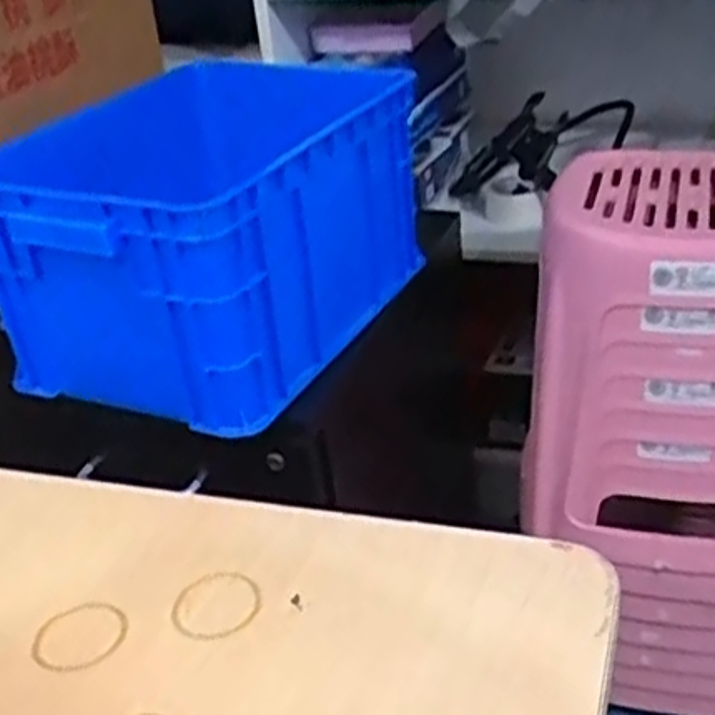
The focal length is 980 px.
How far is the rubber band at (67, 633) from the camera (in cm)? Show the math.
Opposite edges: (30, 657), (128, 617)
Real size ~ 5.7 cm
Size in the image = sqrt((128 - 30)**2 + (657 - 617)**2) = 106 px
Depth = focal length * real size / size in the image = 980 * 5.7 / 106 = 52.7 cm
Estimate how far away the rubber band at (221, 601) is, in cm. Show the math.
Opposite edges: (171, 606), (262, 606)
Real size ~ 5.0 cm
Size in the image = 262 - 171 = 91 px
Depth = focal length * real size / size in the image = 980 * 5.0 / 91 = 53.8 cm
